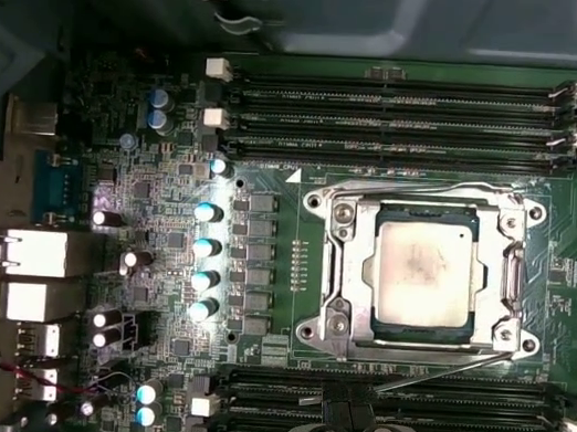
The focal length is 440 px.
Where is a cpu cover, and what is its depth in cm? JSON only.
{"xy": [345, 282], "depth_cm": 18.1}
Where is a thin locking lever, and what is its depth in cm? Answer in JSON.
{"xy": [450, 371], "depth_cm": 18.4}
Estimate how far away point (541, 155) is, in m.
0.184
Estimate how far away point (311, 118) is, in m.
0.187
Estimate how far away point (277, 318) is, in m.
0.187
